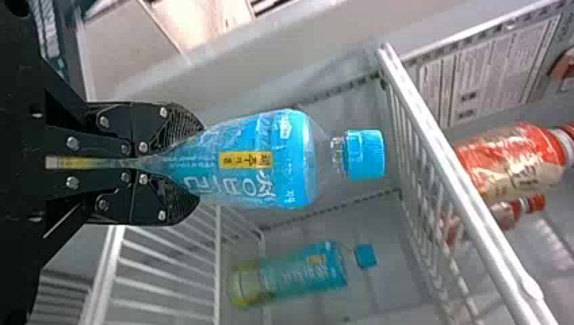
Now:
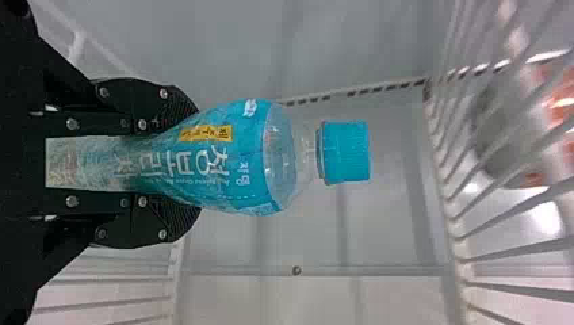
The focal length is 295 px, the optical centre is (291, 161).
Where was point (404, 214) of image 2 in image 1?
[405, 271]
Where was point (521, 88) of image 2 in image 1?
[425, 213]
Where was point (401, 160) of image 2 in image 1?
[396, 237]
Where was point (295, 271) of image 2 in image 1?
[346, 320]
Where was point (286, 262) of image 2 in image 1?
[339, 316]
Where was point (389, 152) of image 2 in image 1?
[387, 233]
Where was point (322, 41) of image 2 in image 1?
[338, 182]
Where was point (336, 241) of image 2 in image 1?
[368, 296]
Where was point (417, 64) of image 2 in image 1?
[391, 182]
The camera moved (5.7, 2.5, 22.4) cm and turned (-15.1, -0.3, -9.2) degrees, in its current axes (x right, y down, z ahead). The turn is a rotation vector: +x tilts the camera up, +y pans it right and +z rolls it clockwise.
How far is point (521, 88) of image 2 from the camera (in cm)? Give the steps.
In image 1: (425, 213)
Lens distortion: small
Without the rotation = (425, 213) rotated by (15.1, 0.3, 9.2) degrees = (420, 156)
Disparity in x = 420 - 521 = -101 px
Pixels from centre = 420 - 291 = 129 px
Depth = (focal length * move right - pixels from centre * move ahead) / disparity = (295 * 5.7 - 129 * 22.4) / (-101) = (1681.5 - 2889.6) / (-101) = -1208.1 / (-101) = 12.0 cm
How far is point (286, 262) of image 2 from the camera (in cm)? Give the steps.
In image 1: (339, 316)
Lens distortion: small
Without the rotation = (339, 316) rotated by (15.1, 0.3, 9.2) degrees = (319, 232)
Disparity in x = 319 - 286 = 33 px
Pixels from centre = 319 - 291 = 28 px
Depth = (focal length * move right - pixels from centre * move ahead) / disparity = (295 * 5.7 - 28 * 22.4) / 33 = (1681.5 - 627.2) / 33 = 1054.3 / 33 = 31.9 cm
